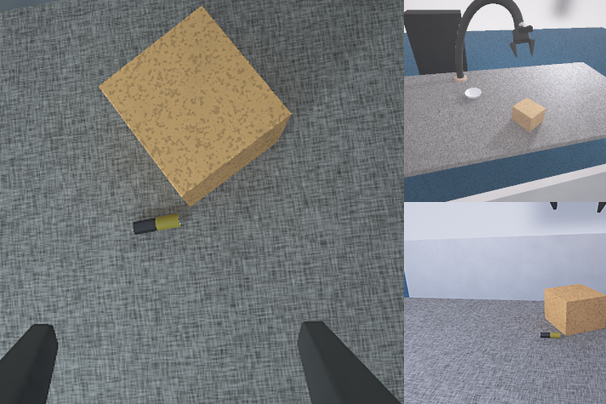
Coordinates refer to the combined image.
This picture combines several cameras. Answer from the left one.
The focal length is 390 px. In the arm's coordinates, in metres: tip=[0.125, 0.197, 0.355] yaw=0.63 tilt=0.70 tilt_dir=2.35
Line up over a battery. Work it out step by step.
Battery: pixel (157, 223)
Going straight down, the gripper lands at: (211, 270)
Offset right in the picture ≈ -0.056 m
Offset up in the picture ≈ 0.049 m
Picture right, in the arm's axes = (cos(yaw), sin(yaw)) = (cos(0.63), sin(0.63)) = (0.808, 0.589)
Picture up, in the arm's axes = (-sin(yaw), cos(yaw)) = (-0.589, 0.808)
Move = offset right * picture right + offset up * picture up = -0.056 * (0.808, 0.589) + 0.049 * (-0.589, 0.808) = (-0.074, 0.007) m
New position = tip + move = (0.125, 0.197) + (-0.074, 0.007) = (0.051, 0.204) m
Distance to move = sqrt((-0.074)^2 + 0.007^2) = 0.074 m
Lined up already (within 0.02 m)? 0.074 >= 0.02, so no
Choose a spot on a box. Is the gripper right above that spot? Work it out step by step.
Box: pixel (197, 106)
Going straight down, the gripper lands at: (211, 270)
Offset right in the picture ≈ -0.006 m
Offset up in the picture ≈ 0.146 m
Picture right, in the arm's axes = (cos(yaw), sin(yaw)) = (cos(0.63), sin(0.63)) = (0.808, 0.589)
Picture up, in the arm's axes = (-sin(yaw), cos(yaw)) = (-0.589, 0.808)
Move = offset right * picture right + offset up * picture up = -0.006 * (0.808, 0.589) + 0.146 * (-0.589, 0.808) = (-0.091, 0.114) m
New position = tip + move = (0.125, 0.197) + (-0.091, 0.114) = (0.034, 0.311) m
Distance to move = sqrt((-0.091)^2 + 0.114^2) = 0.146 m
Lined up (within 0.02 m)? 0.146 >= 0.02, so no
